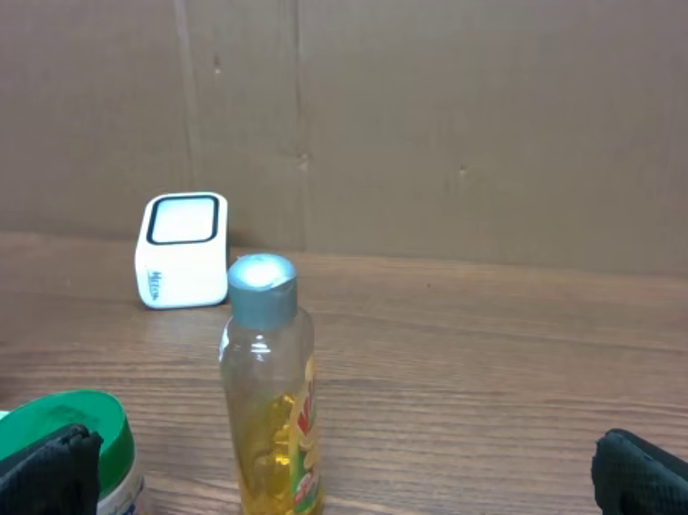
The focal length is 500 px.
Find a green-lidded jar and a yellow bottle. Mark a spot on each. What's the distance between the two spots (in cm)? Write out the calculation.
Green-lidded jar: pixel (90, 409), depth ~ 25.3 cm
Yellow bottle: pixel (266, 342), depth ~ 22.5 cm
Offset across the image ~ 10.3 cm
Depth offset = 25.3 - 22.5 = 2.8 cm
Total distance = sqrt(offset across the image**2 + depth offset**2) = sqrt(10.3**2 + 2.8**2) = 10.7 cm
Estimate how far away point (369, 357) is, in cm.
43.9
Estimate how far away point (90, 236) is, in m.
0.697
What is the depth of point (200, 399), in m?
0.386
